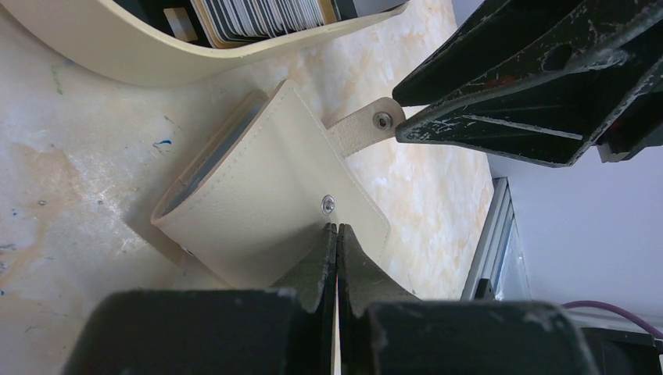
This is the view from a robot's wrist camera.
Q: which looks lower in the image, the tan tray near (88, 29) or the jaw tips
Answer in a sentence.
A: The jaw tips are lower in the image.
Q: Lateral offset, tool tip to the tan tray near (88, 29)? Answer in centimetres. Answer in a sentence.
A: Relative to the jaws, the side-to-side position of the tan tray near (88, 29) is 5.7 cm left.
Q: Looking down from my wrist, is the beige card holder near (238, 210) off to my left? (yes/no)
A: Yes.
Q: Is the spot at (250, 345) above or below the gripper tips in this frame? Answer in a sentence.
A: The spot at (250, 345) appears below the gripper tips in the frame.
